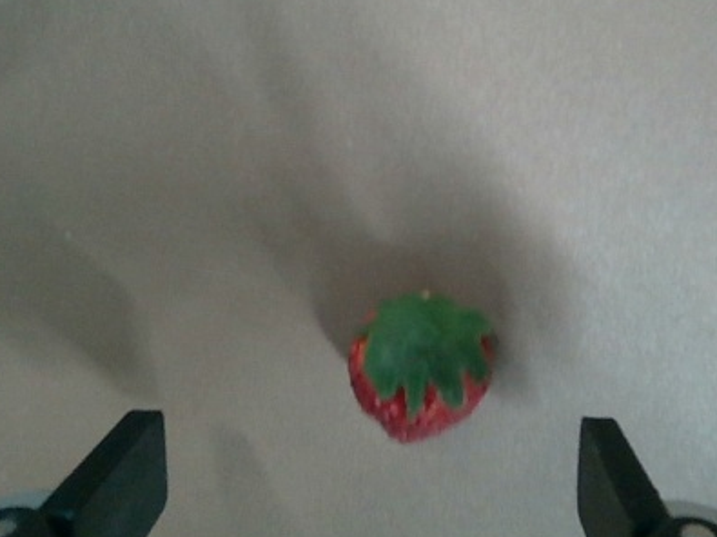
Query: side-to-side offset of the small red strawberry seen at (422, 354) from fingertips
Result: About 0.4 in right, I think.
